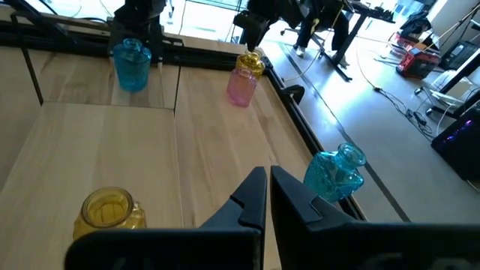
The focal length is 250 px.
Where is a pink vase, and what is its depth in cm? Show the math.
Position in the image: (242, 82)
Opposite edges: (236, 104), (246, 69)
Apparent size = √((246 - 236)² + (104 - 69)²) = 36 px
Physical size ≈ 8.6 cm
Depth = focal length × physical size / apparent size = 250 × 8.6 / 36 = 59.7 cm
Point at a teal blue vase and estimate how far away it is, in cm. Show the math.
Position in the image: (334, 178)
Opposite edges: (315, 154), (359, 187)
Apparent size = √((359 - 315)² + (187 - 154)²) = 55 px
Physical size ≈ 8.5 cm
Depth = focal length × physical size / apparent size = 250 × 8.5 / 55 = 38.6 cm
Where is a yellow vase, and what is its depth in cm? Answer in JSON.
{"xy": [110, 210], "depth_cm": 19.3}
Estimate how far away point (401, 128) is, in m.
2.63
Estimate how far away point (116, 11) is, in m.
0.53
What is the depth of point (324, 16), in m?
2.71
